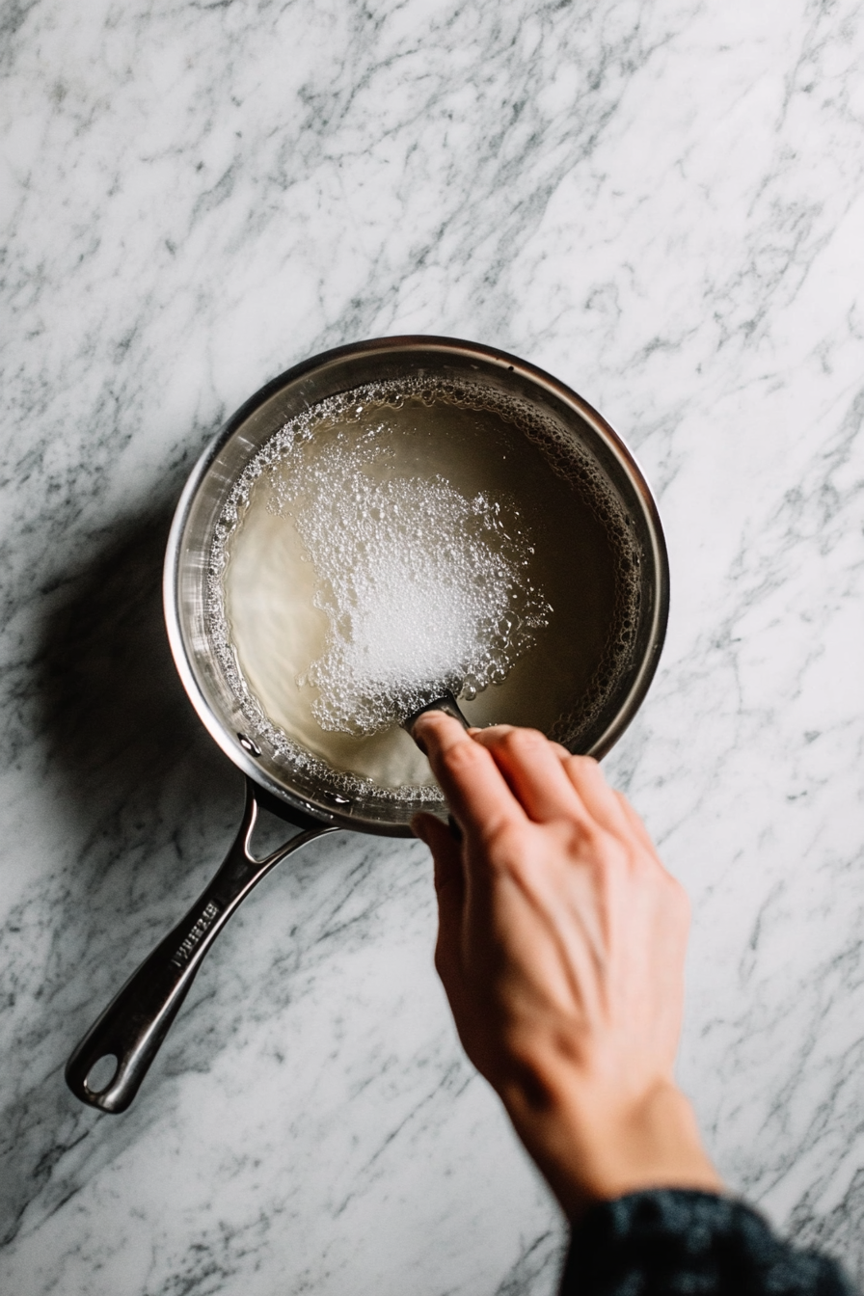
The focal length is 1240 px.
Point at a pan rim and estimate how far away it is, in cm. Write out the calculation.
Position in the image: (407, 346)
Endpoints: (174, 658), (636, 459)
Size in pixels = √((636 - 174)² + (658 - 459)²) = 503 px
Actual size ≈ 19.9 cm
Depth = focal length · actual size / size in pixels = 1240 · 19.9 / 503 = 49.1 cm
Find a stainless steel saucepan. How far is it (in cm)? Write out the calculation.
Position in the image: (227, 720)
Endpoints: (71, 1089), (512, 358)
Size in pixels = √((512 - 71)² + (1089 - 358)²) = 854 px
Actual size ≈ 34.1 cm
Depth = focal length · actual size / size in pixels = 1240 · 34.1 / 854 = 49.5 cm
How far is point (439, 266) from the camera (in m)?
0.55
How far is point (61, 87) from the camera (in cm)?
53.7
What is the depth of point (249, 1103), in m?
0.56
